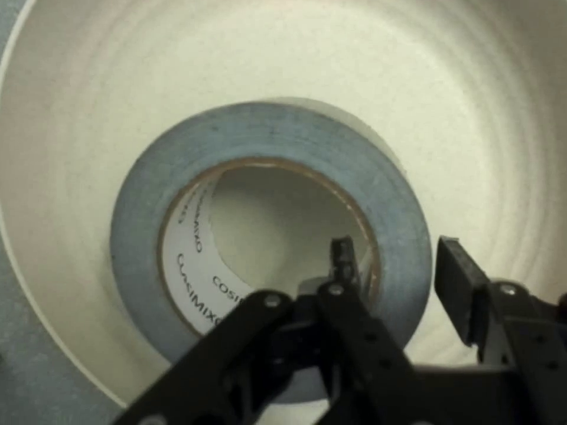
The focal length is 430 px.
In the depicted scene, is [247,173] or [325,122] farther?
[247,173]

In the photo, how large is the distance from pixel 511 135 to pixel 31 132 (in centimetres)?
20.8

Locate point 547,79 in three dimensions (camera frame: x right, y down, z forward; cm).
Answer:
(10.5, -5.3, 16.5)

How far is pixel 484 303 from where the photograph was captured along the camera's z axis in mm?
124

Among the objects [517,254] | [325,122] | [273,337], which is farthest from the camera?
[517,254]

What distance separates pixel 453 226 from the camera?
0.641 feet

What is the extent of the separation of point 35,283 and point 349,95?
16.8cm

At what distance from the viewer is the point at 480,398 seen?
85 millimetres

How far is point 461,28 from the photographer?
0.168m

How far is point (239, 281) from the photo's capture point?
22.1cm

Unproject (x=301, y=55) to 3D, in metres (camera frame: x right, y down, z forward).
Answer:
(0.008, -0.067, 0.186)

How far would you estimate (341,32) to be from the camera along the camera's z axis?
0.593 feet

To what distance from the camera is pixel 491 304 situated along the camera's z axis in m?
0.116

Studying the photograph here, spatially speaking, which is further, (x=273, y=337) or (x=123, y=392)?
(x=123, y=392)

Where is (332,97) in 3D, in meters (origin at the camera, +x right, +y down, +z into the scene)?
(0.022, -0.050, 0.189)

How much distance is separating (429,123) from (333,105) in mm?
42

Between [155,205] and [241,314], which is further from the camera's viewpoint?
[155,205]

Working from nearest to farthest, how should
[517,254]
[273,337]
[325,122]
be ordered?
[273,337] < [325,122] < [517,254]

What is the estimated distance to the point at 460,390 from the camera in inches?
3.43

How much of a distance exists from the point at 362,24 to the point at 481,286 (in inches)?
4.56

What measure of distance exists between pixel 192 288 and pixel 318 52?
0.113 meters

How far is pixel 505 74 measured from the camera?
16.9cm
